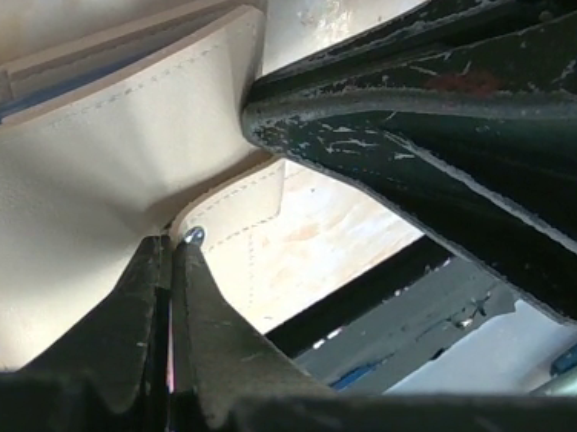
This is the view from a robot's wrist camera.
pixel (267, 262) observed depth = 23.2 cm.
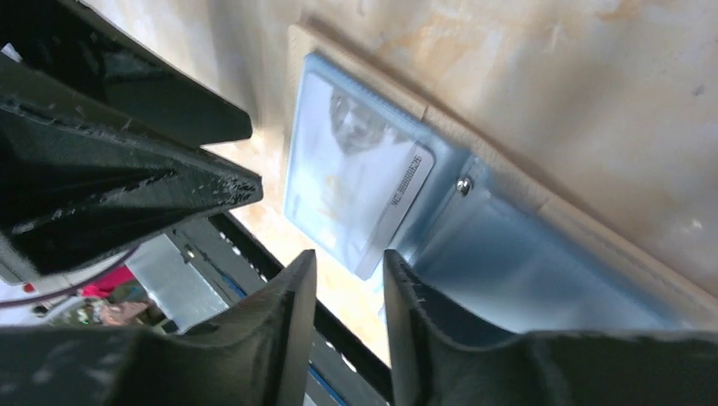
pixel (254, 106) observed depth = 18.1 cm.
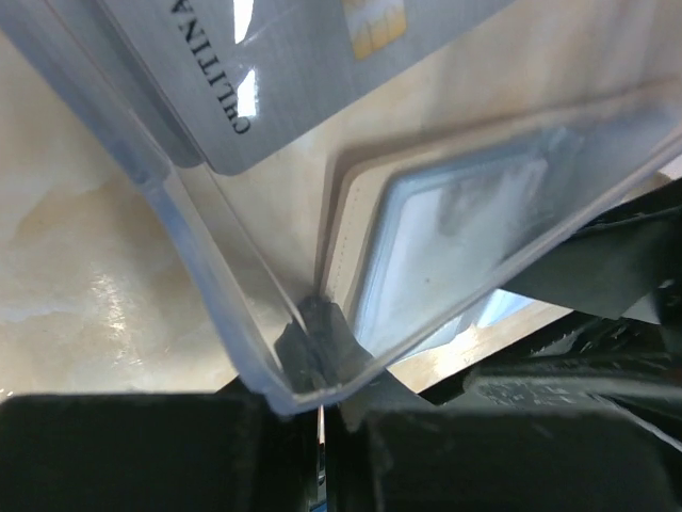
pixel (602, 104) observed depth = 16.1 cm.
